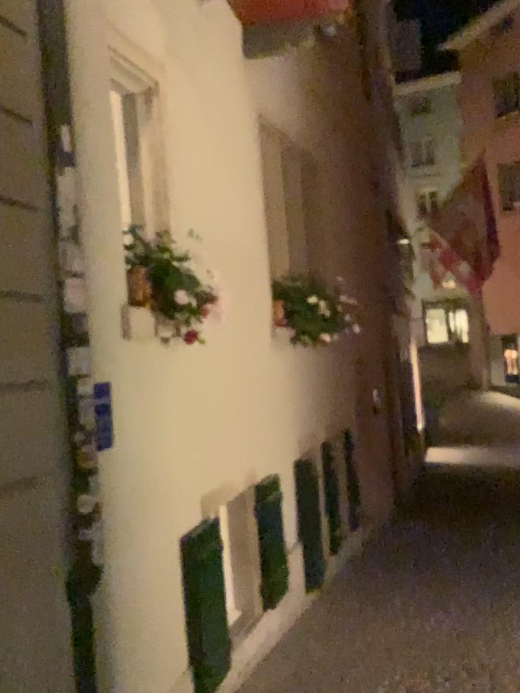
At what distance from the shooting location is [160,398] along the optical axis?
4831 mm

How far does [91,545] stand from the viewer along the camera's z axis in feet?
12.3

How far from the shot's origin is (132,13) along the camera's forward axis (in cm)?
466

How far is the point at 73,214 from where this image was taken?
4023 millimetres

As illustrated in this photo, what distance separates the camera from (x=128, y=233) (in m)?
4.47

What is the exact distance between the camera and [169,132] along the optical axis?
16.1 ft

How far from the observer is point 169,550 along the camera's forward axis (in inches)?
194

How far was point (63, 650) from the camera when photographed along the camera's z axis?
325 centimetres

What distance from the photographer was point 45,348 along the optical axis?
3.51 meters
